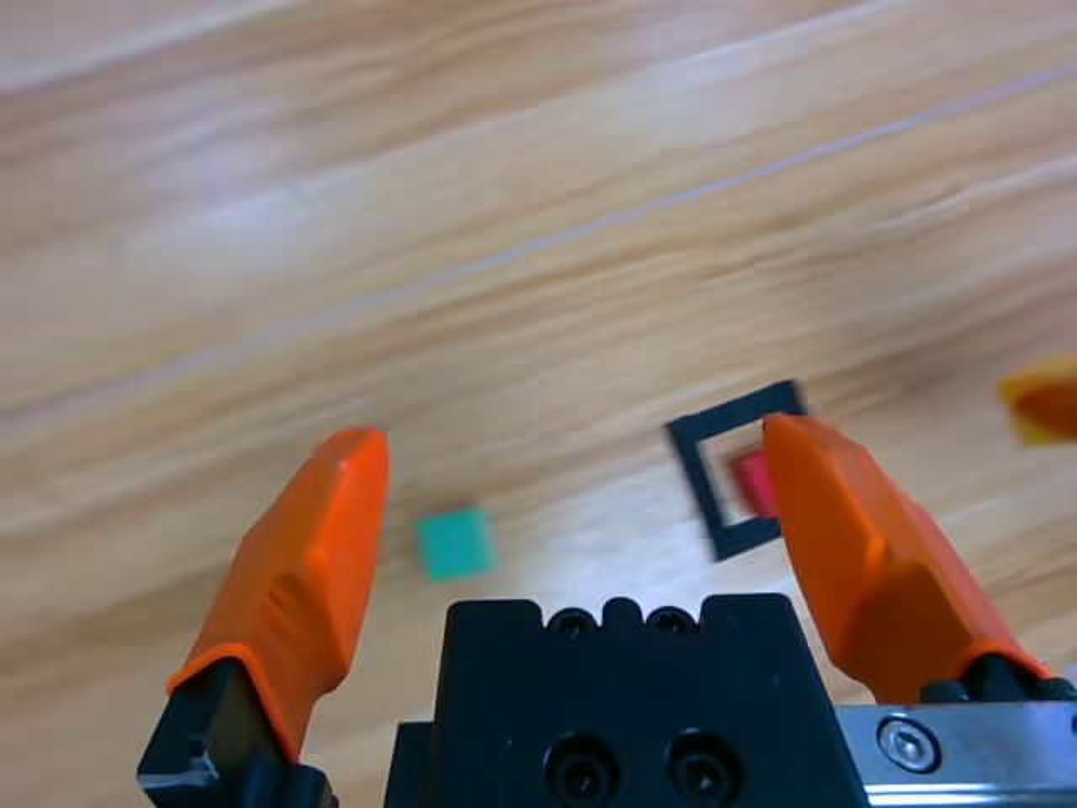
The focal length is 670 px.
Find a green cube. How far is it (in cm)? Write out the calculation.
Pixel: (456, 542)
Edges: (448, 512), (461, 579)
Apparent size = sqrt((461 - 448)**2 + (579 - 512)**2) = 68 px
Actual size ~ 4.2 cm
Distance from the camera = focal length * actual size / apparent size = 670 * 4.2 / 68 = 41.4 cm
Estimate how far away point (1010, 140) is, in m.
0.499
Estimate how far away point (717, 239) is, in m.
0.487
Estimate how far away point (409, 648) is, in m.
0.451
